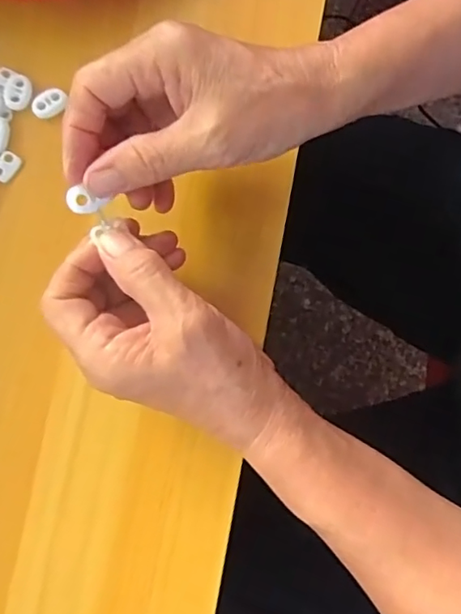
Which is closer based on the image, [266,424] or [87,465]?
[266,424]

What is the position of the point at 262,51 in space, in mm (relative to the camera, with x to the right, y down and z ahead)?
(15, -119, 249)

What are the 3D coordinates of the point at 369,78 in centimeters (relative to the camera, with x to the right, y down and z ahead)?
(6.7, -11.0, 25.4)

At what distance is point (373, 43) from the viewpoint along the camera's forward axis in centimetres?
24.9

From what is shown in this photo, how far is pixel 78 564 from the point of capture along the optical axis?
0.309 m

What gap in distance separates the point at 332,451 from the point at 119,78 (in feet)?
0.669

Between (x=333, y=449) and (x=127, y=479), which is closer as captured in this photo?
(x=333, y=449)

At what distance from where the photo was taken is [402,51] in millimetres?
253

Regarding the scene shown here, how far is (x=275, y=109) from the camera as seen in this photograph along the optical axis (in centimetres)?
24.6

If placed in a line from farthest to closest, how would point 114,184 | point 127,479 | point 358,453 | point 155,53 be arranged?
point 127,479 → point 358,453 → point 114,184 → point 155,53

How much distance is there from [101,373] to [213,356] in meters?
0.052

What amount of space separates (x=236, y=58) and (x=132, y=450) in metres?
0.217

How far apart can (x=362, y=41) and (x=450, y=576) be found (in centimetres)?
25.7

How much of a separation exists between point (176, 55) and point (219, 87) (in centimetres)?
2.3

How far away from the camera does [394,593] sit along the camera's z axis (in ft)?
0.858

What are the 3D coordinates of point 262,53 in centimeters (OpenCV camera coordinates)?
(1.5, -11.8, 24.8)

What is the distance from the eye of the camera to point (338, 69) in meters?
0.250

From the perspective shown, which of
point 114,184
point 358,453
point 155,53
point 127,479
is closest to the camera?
point 155,53

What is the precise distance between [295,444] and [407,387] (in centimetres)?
61.9

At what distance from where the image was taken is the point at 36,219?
345mm

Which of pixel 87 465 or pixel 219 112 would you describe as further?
pixel 87 465

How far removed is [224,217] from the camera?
1.076 ft

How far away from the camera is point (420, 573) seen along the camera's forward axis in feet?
0.849
